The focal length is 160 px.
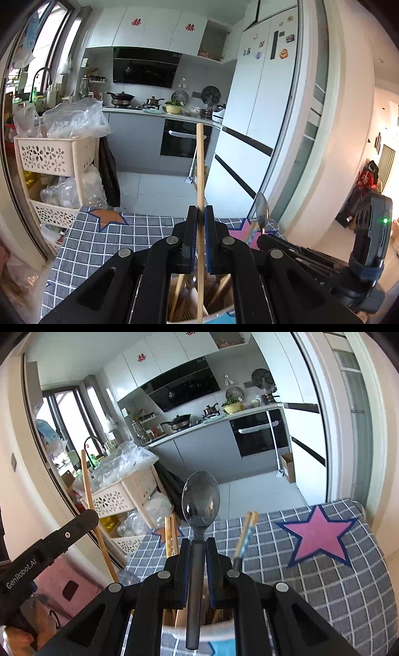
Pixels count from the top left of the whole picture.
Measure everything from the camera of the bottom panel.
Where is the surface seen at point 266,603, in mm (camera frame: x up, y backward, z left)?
(-54, -61, -34)

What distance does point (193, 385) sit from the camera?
1776 mm

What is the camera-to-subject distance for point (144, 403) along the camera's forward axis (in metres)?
2.054

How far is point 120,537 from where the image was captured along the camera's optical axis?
79.8 centimetres

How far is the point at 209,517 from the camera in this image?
0.425ft

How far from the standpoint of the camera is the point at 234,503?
62.36 inches

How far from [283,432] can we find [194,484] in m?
1.803

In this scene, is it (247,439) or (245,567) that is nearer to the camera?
(245,567)

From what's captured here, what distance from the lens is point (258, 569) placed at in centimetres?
31.4

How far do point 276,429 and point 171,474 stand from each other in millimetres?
1336

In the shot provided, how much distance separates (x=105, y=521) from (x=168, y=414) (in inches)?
70.85

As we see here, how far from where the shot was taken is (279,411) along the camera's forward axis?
1.412 meters

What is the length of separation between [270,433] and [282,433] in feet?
0.459

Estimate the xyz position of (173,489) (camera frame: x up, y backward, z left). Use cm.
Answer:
(2.3, -83.8, 13.7)

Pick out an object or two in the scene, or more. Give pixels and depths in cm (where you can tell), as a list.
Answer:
- grey checked cloth [345, 586]
- blue-patterned handle [246, 533]: 17.9 cm
- grey spoon [200, 502]: 13.4 cm
- pink star [318, 536]: 30.7 cm

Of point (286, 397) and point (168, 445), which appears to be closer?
point (286, 397)

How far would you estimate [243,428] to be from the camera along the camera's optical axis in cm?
161.4
